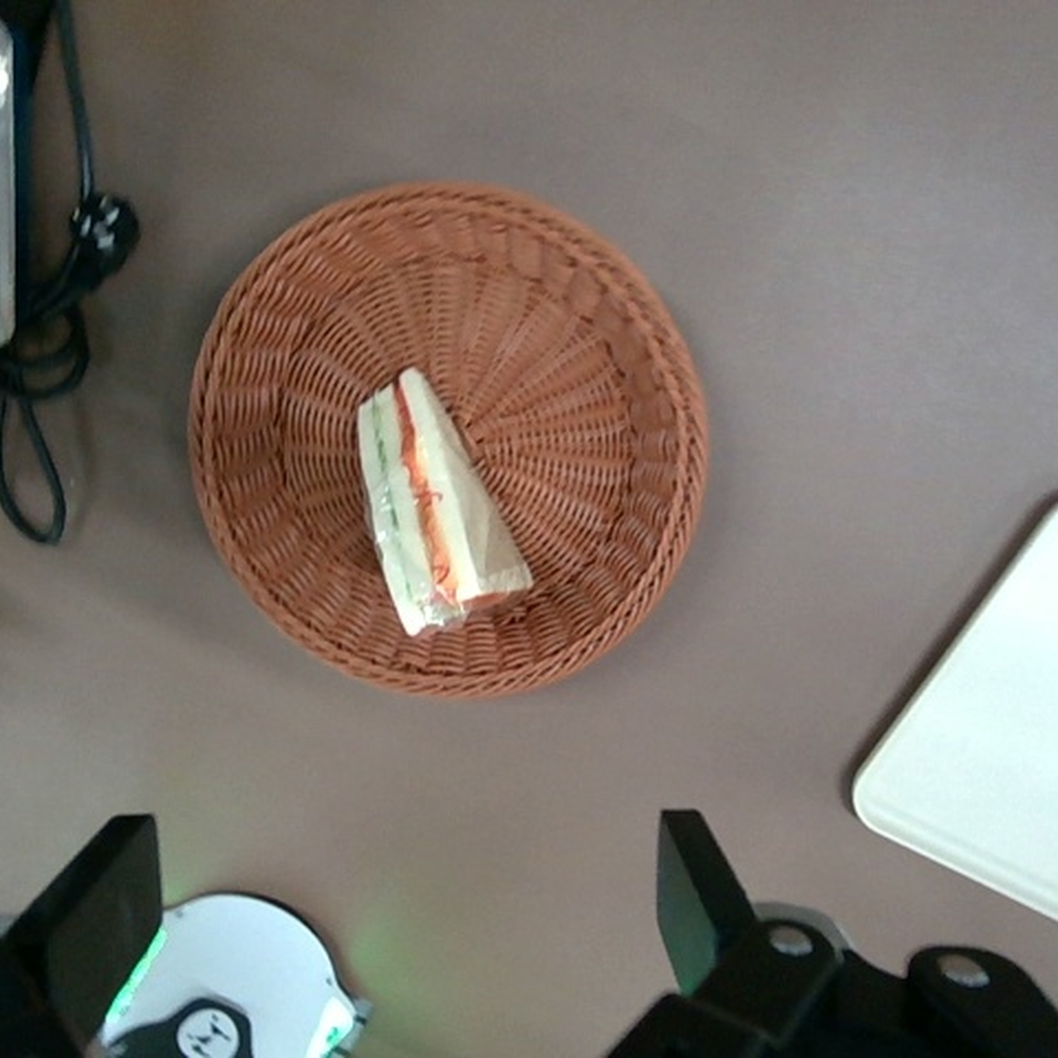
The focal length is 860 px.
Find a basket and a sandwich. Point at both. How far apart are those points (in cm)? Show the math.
Basket: pixel (554, 358), depth ~ 49.1 cm
Sandwich: pixel (452, 563), depth ~ 43.1 cm
Gap across the image ~ 12.8 cm
Depth gap = 49.1 - 43.1 = 6.0 cm
Total distance = sqrt(gap across the image**2 + depth gap**2) = sqrt(12.8**2 + 6.0**2) = 14.1 cm
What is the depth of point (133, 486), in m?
0.56
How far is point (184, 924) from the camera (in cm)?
62.8
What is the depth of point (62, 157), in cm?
49.9
